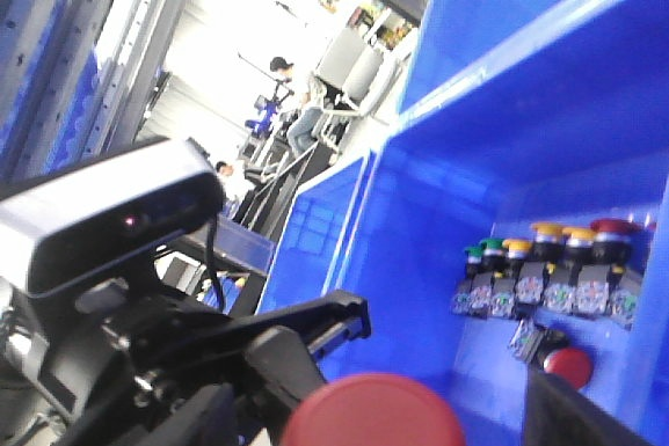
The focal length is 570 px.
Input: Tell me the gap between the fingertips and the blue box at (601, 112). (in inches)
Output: 14.0
